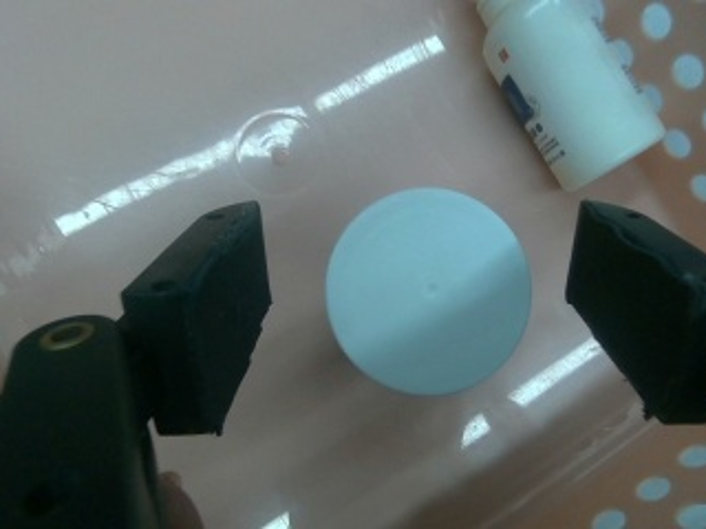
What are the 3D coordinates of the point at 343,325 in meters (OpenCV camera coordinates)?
(-0.002, 0.012, 0.093)

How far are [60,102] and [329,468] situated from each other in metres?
0.135

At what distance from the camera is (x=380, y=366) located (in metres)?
0.092

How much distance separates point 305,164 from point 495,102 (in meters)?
0.063

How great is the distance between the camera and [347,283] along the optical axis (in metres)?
0.093

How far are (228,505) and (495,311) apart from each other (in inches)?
3.90

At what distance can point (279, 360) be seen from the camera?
0.472 ft

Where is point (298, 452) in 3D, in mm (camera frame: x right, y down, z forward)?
(-15, 55, 142)

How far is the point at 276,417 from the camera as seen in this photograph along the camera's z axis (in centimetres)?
14.3

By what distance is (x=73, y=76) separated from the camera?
0.151 m

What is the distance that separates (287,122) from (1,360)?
0.106 meters

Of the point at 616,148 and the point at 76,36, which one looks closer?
the point at 616,148

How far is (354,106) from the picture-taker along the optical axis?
5.88 inches

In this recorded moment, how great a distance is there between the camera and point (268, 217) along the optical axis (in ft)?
0.483

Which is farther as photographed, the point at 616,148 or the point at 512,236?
the point at 616,148

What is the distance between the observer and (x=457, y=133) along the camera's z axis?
0.148m

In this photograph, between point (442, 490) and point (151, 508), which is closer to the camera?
point (151, 508)

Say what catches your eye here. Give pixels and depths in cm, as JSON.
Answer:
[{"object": "white bottle", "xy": [572, 95], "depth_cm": 12.0}]
